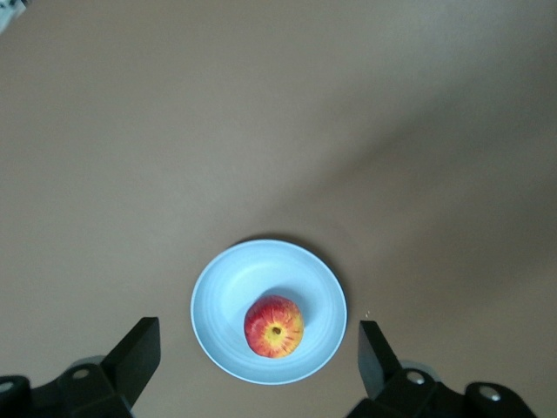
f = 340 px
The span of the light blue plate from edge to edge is 19.8 cm.
